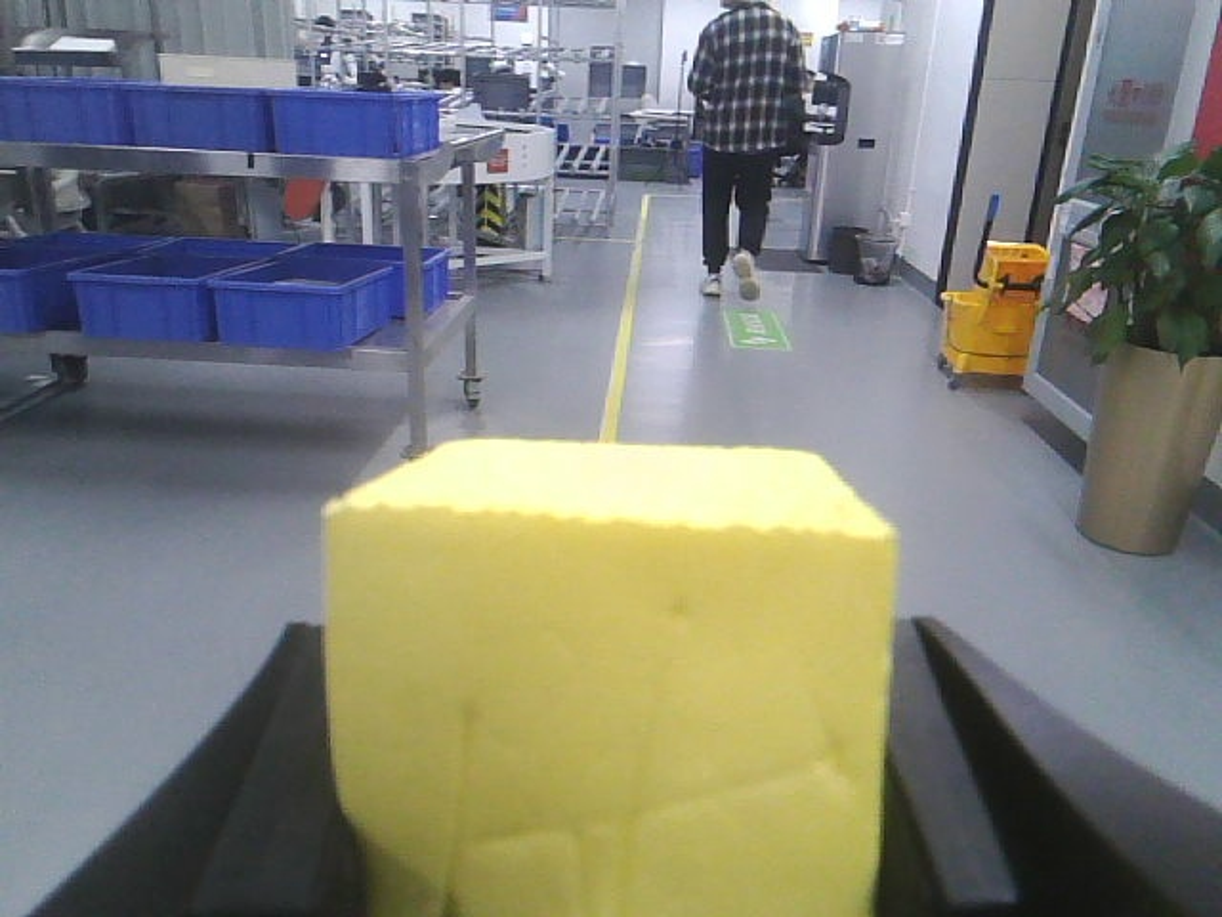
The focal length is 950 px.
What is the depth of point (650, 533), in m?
0.076
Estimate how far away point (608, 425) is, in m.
3.048
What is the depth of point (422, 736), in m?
0.080
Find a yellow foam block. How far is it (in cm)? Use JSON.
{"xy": [608, 658], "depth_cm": 7.8}
